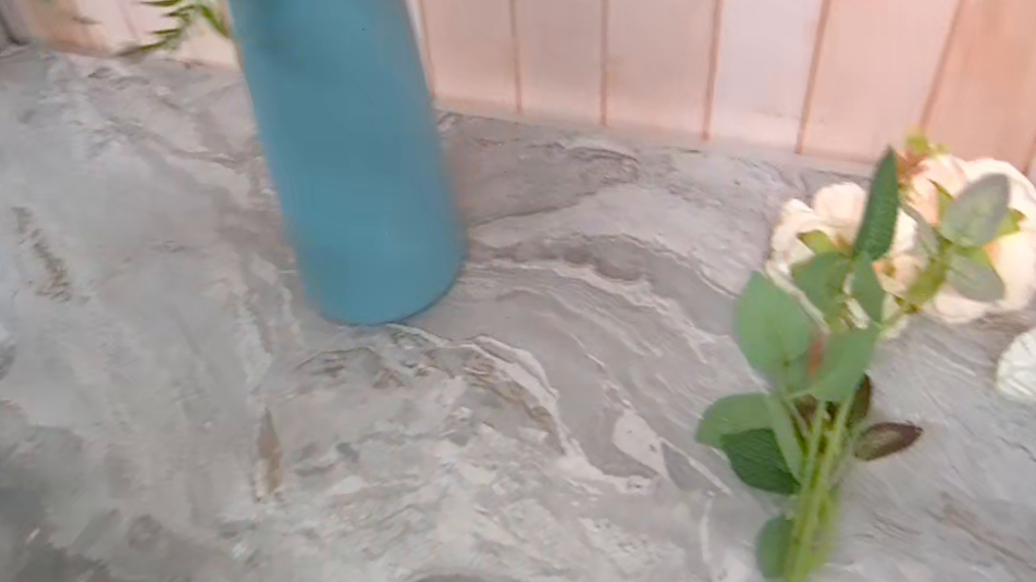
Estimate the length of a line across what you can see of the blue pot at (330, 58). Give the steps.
Physical size ~ 8.1 cm
Opposite edges: (259, 130), (428, 87)
Size in the image = sqrt((428 - 259)**2 + (130 - 87)**2) = 174 px
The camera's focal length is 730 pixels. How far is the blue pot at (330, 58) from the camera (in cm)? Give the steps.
Depth = focal length * physical size / size in the image = 730 * 8.1 / 174 = 34.0 cm
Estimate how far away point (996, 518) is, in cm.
30.9
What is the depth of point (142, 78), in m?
0.645
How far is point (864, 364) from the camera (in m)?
0.320
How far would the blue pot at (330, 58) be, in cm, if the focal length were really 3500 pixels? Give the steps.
Depth = focal length * physical size / size in the image = 3500 * 8.1 / 174 = 162.9 cm
